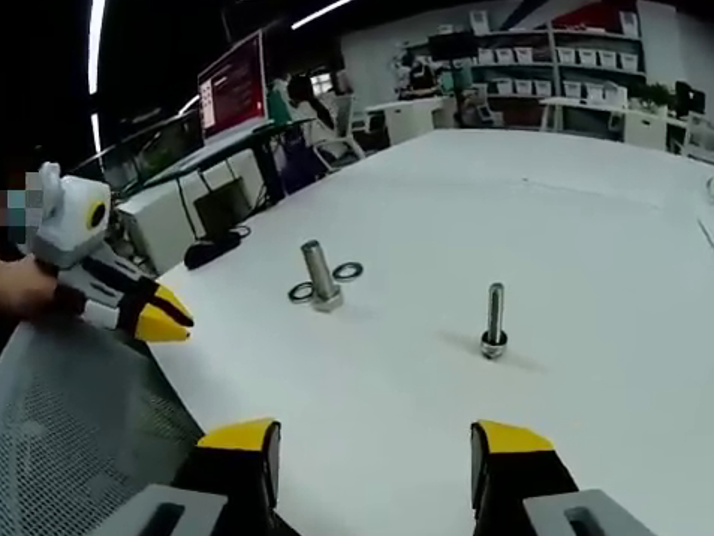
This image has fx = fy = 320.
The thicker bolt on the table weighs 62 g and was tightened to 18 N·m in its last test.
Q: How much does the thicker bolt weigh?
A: The thicker bolt weighs 62 g.
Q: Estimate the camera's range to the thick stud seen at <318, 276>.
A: About 303 millimetres.
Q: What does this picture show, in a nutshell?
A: It shows a gripper's view of a pale table with a few bolts and washers on it, in a room with desks and shelves.
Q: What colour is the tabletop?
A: White
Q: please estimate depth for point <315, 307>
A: About 324 millimetres.
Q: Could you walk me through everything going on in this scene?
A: Two metal bolts stand head-down on a white tabletop, with two washers lying beside the thicker one. Black and yellow gripper jaws reach in from the bottom edge, and another gripper with similar yellow tips is on the left. Behind the table is a workspace with a monitor, chairs, people and shelves holding rows of white containers.
